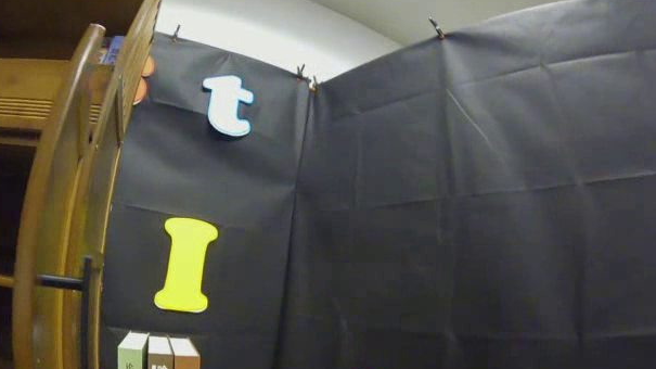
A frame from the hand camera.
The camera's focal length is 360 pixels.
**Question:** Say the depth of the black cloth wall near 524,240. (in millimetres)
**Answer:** approx. 649 millimetres

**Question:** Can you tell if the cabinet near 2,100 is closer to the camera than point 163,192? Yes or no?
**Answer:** yes

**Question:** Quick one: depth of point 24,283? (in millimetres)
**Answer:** approx. 117 millimetres

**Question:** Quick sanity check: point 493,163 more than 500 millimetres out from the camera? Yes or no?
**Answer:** yes

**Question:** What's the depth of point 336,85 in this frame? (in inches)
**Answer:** approx. 51.0 inches

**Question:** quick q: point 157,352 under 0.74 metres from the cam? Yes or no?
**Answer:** yes

